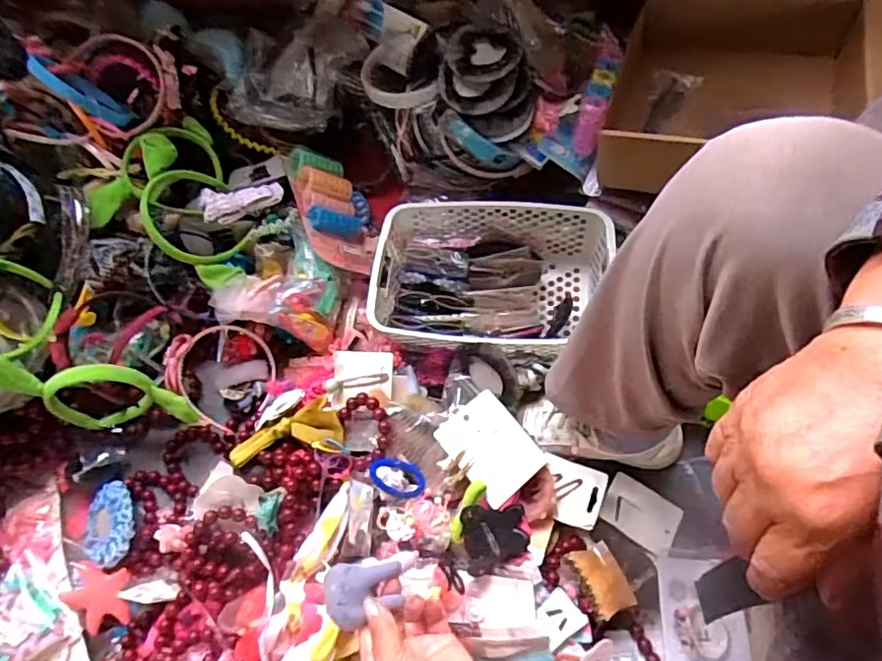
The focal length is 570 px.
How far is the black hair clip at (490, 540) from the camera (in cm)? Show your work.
Edges: (478, 505), (478, 576)
Actual span ~ 7.0 cm
Span in the image = 576 - 505 = 71 px
Distance = focal length * actual span / span in the image = 570 * 7.0 / 71 = 56.2 cm
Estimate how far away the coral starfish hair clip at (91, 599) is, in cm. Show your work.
Edges: (91, 564), (91, 635)
Actual span ~ 7.9 cm
Span in the image = 635 - 564 = 71 px
Distance = focal length * actual span / span in the image = 570 * 7.9 / 71 = 63.4 cm
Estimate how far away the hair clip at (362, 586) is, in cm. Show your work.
Edges: (324, 600), (402, 600)
Actual span ~ 6.3 cm
Span in the image = 402 - 324 = 78 px
Distance = focal length * actual span / span in the image = 570 * 6.3 / 78 = 46.0 cm
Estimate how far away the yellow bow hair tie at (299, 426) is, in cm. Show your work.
Edges: (229, 454), (344, 435)
Actual span ~ 13.2 cm
Span in the image = sqrt((344 - 229)**2 + (454 - 435)**2) = 117 px
Distance = focal length * actual span / span in the image = 570 * 13.2 / 117 = 64.3 cm
